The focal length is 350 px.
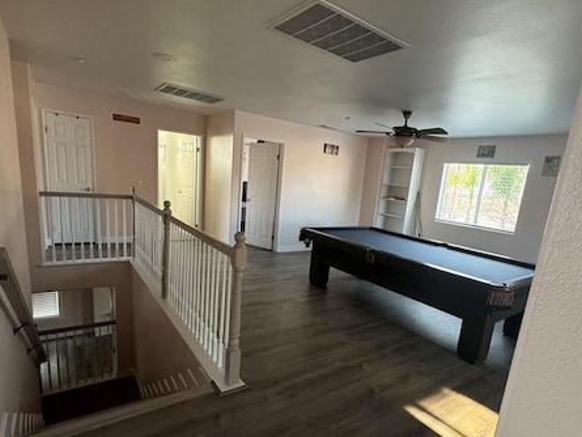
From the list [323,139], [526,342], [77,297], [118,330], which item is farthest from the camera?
[323,139]

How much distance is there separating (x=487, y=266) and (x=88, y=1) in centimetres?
402

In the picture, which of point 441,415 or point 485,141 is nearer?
point 441,415

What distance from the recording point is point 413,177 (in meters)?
6.76

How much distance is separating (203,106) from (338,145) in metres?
2.71

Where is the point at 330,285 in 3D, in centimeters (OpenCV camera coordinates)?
(58, 97, 486)

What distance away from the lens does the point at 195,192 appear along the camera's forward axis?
6.80m

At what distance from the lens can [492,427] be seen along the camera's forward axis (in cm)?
203

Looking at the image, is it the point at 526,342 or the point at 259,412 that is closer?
the point at 526,342

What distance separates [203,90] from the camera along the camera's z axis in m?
4.68

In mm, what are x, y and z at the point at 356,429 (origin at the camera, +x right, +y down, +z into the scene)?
(397, 1270, 1955)

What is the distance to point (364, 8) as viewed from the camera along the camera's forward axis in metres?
2.20

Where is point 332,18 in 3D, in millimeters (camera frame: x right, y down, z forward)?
(285, -1260, 2369)

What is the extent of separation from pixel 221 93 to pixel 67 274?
297 cm

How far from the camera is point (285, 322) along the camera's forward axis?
3438mm

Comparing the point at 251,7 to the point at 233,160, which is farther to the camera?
the point at 233,160

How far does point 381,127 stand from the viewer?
20.3 ft

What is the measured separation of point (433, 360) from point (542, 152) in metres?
4.15

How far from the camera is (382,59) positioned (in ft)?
9.68

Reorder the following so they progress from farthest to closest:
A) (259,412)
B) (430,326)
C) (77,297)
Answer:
1. (77,297)
2. (430,326)
3. (259,412)

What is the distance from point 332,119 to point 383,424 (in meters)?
4.82

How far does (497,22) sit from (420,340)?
8.48 feet

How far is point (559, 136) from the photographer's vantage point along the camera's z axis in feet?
16.4
